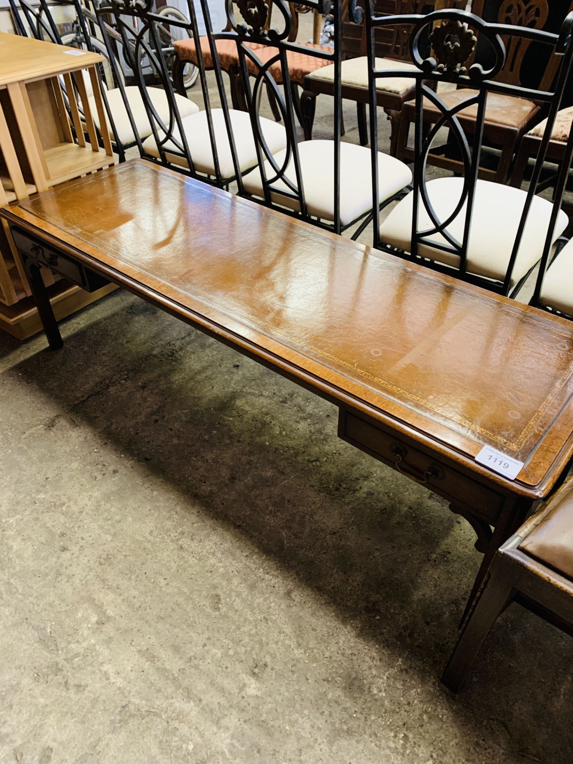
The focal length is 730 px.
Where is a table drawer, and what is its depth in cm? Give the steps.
Pixel: (418, 464)
Edges: (338, 421), (497, 509)
Span in pixels = √((497 - 338)² + (509 - 421)²) = 182 px
True span ≈ 30.9 cm
Depth = focal length · true span / span in pixels = 730 · 30.9 / 182 = 123.9 cm
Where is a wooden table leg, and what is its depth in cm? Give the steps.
Pixel: (496, 538)
Edges: (460, 626), (518, 498)
Span in pixels = √((518 - 460)² + (626 - 498)²) = 141 px
True span ≈ 22.8 cm
Depth = focal length · true span / span in pixels = 730 · 22.8 / 141 = 118.0 cm
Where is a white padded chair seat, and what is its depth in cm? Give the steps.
Pixel: (484, 227)
Edges: (386, 219), (560, 234)
Span in pixels = √((560 - 386)² + (234 - 219)²) = 175 px
True span ≈ 40.1 cm
Depth = focal length · true span / span in pixels = 730 · 40.1 / 175 = 167.3 cm
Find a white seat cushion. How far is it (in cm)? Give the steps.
Pixel: (324, 179)
Edges: (243, 180), (411, 179)
Span in pixels = √((411 - 243)² + (180 - 179)²) = 168 px
True span ≈ 43.8 cm
Depth = focal length · true span / span in pixels = 730 · 43.8 / 168 = 190.3 cm
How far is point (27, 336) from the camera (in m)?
2.100
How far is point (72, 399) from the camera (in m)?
1.911
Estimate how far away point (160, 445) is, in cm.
179.2
